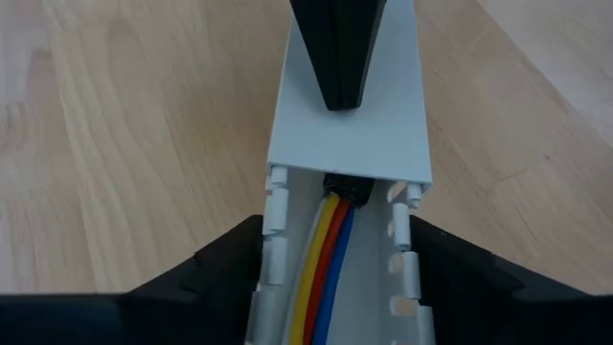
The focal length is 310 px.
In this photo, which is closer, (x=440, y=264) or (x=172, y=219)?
(x=440, y=264)

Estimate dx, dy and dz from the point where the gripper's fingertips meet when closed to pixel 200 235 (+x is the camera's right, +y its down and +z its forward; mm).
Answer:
(-56, 6, 20)

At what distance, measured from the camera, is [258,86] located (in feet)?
0.54

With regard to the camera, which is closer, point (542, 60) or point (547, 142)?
point (547, 142)

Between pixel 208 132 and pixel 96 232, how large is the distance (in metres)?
0.06

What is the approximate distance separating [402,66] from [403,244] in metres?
0.06

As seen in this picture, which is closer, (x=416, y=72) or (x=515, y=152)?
(x=416, y=72)

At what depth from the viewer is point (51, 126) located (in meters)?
0.14

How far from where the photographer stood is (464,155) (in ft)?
0.52

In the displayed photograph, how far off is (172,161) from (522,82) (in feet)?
0.66

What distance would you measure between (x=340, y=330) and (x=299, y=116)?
0.253 feet

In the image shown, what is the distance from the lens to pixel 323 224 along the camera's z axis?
105 mm

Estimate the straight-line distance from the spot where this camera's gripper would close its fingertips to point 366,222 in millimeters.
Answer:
14

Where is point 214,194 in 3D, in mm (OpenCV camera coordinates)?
(-42, 8, 138)

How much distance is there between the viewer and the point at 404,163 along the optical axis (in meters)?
0.10

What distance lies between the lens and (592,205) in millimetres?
154

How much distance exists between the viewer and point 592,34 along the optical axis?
211 millimetres

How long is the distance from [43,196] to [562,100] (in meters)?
0.27

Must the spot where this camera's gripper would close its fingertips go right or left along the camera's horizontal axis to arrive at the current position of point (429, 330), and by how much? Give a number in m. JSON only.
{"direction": "right", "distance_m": 0.023}

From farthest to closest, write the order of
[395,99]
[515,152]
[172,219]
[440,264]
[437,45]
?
1. [437,45]
2. [515,152]
3. [172,219]
4. [395,99]
5. [440,264]

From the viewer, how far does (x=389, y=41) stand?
118 mm

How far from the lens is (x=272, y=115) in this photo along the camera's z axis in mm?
158

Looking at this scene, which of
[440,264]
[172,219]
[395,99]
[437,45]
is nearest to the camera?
[440,264]

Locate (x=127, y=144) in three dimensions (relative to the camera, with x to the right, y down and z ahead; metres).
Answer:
(-0.085, -0.015, 0.144)

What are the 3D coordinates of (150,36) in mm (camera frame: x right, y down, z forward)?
(-89, -78, 172)

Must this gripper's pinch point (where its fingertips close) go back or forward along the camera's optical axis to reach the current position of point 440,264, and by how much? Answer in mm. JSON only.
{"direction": "back", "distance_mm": 28}

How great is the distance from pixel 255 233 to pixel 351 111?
0.05 metres
